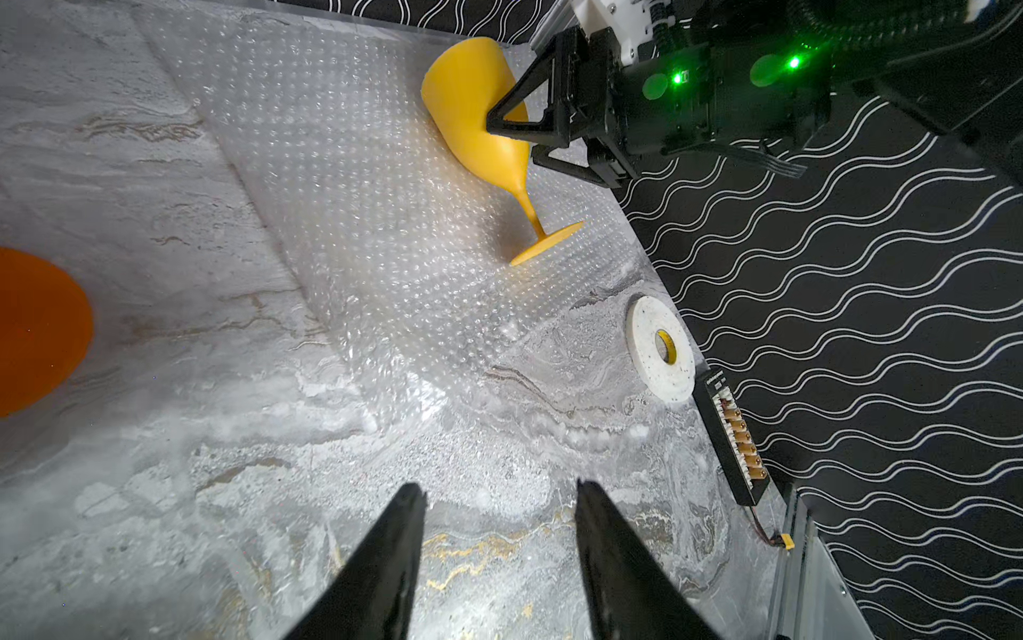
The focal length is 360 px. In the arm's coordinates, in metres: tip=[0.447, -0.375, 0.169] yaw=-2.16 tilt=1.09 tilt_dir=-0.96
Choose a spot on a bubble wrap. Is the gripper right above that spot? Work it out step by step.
Bubble wrap: at (399, 236)
Spot straight below the gripper: (352, 513)
Offset right in the image ≈ -0.003 m
Offset up in the image ≈ 0.179 m
Image right, in the arm's axes = (cos(yaw), sin(yaw)) = (cos(-2.16), sin(-2.16)) = (-0.556, -0.831)
Image up, in the arm's axes = (-sin(yaw), cos(yaw)) = (0.831, -0.556)
Move = offset right × image right + offset up × image up = -0.003 × (-0.556, -0.831) + 0.179 × (0.831, -0.556) = (0.150, -0.097) m
Goal = tip + move = (0.447, -0.375) + (0.150, -0.097) = (0.597, -0.472) m
Distance to move = √(0.150² + (-0.097)²) = 0.179 m
Lined up (within 0.02 m)? 0.179 ≥ 0.02, so no
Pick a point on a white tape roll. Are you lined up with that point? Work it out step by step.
White tape roll: at (651, 323)
Spot straight below the gripper: (352, 513)
Offset right in the image ≈ 0.318 m
Offset up in the image ≈ 0.197 m
Image right, in the arm's axes = (cos(yaw), sin(yaw)) = (cos(-2.16), sin(-2.16)) = (-0.556, -0.831)
Image up, in the arm's axes = (-sin(yaw), cos(yaw)) = (0.831, -0.556)
Move = offset right × image right + offset up × image up = 0.318 × (-0.556, -0.831) + 0.197 × (0.831, -0.556) = (-0.013, -0.374) m
Goal = tip + move = (0.447, -0.375) + (-0.013, -0.374) = (0.434, -0.749) m
Distance to move = √((-0.013)² + (-0.374)²) = 0.374 m
Lined up (within 0.02 m)? 0.374 ≥ 0.02, so no
